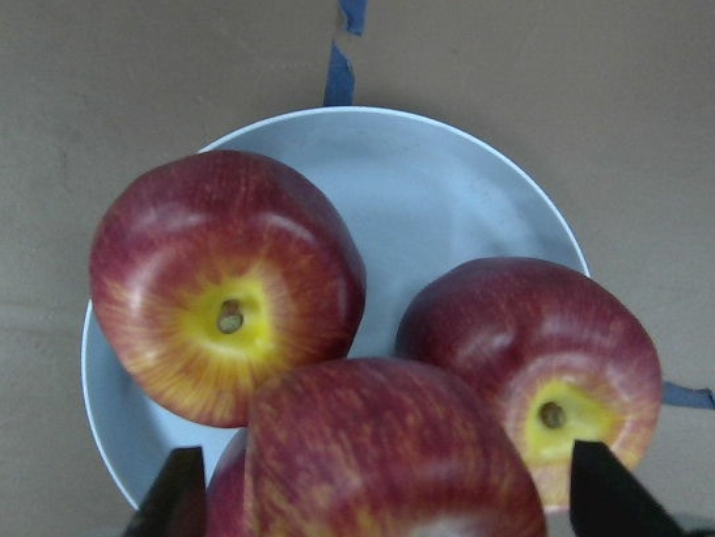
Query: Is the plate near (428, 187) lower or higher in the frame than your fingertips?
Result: higher
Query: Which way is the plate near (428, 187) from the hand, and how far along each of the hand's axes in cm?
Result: 1.9 centimetres to the right, 7.1 centimetres up and 6.5 centimetres forward
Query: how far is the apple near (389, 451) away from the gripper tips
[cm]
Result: 5.0 centimetres
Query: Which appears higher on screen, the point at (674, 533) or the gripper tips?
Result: the gripper tips
